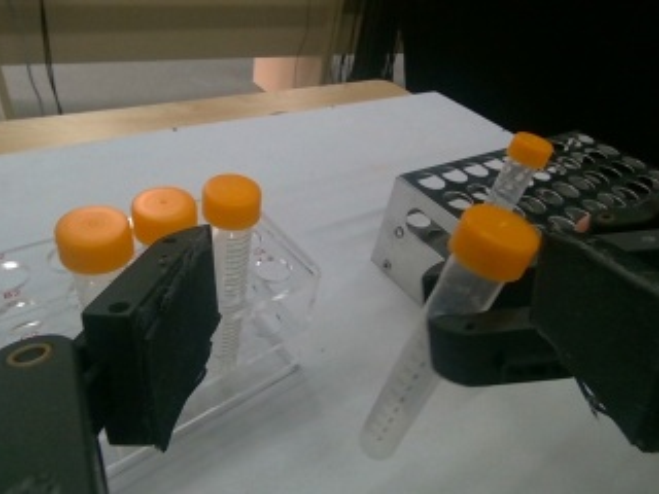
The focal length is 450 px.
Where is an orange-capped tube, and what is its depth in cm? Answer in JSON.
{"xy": [163, 204], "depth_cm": 14.6}
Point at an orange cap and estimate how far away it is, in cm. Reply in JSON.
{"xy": [91, 231], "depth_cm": 13.0}
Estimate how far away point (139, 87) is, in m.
2.077
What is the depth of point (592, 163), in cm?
36.2
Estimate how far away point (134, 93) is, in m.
2.018
